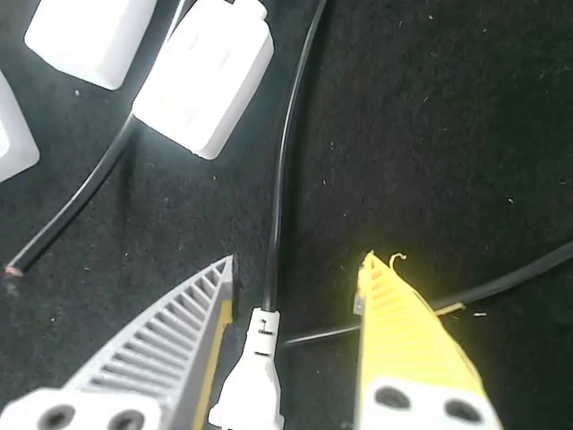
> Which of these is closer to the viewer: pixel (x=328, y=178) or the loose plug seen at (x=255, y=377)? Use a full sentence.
Of pixel (x=328, y=178) and the loose plug seen at (x=255, y=377), nearest the camera position is the loose plug seen at (x=255, y=377).
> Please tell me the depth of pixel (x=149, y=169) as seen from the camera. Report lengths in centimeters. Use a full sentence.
From the lens, pixel (x=149, y=169) is about 15.4 centimeters away.
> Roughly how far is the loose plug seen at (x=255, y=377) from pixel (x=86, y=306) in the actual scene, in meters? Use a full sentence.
The distance of the loose plug seen at (x=255, y=377) from pixel (x=86, y=306) is about 0.073 meters.
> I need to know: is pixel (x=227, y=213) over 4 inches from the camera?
Yes
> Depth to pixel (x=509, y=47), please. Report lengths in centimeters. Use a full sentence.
The camera is separated from pixel (x=509, y=47) by 14.8 centimeters.
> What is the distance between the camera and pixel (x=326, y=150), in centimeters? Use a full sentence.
From the lens, pixel (x=326, y=150) is about 15.0 centimeters away.
